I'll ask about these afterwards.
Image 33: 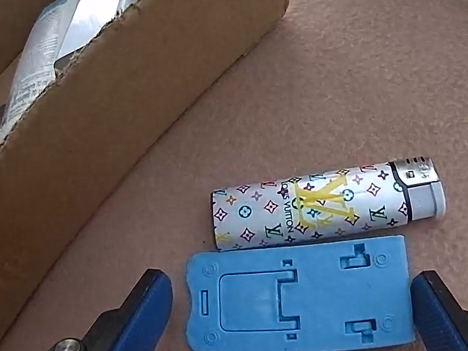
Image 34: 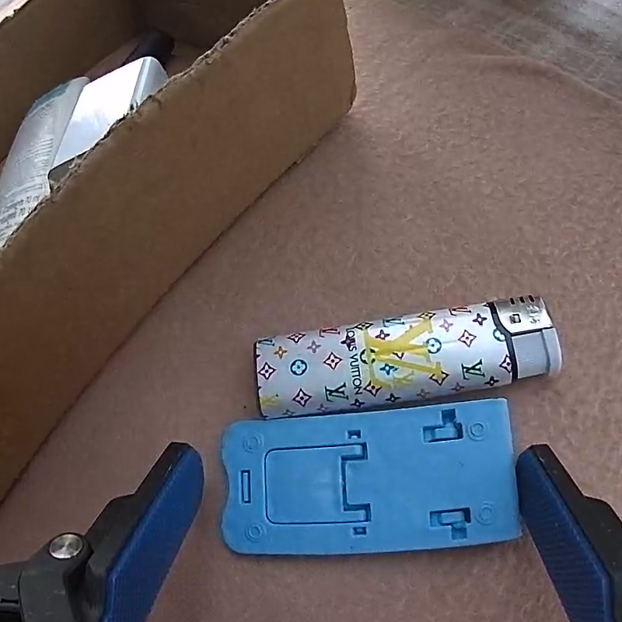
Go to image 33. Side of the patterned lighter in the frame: right.
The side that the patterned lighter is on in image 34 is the right.
